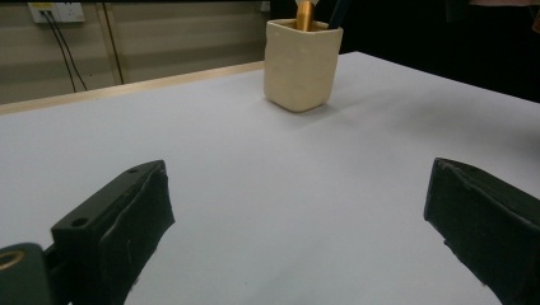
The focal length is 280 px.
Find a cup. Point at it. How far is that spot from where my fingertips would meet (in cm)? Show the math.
Where the fingertips would meet: pixel (295, 168), depth ≈ 11.2 cm
Cup: pixel (301, 52), depth ≈ 33.4 cm
Ahead = object depth - fingertip depth = 33.4 - 11.2 = 22.2 cm
Right of the fingertips ≈ 2.8 cm
Down from the fingertips ≈ -12.8 cm
Total distance = √(ahead² + right² + down²) = √(22.2² + 2.8² + (-12.8)²) = 25.8 cm
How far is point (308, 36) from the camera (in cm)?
32.3
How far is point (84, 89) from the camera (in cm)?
129.3
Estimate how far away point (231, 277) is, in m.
0.179
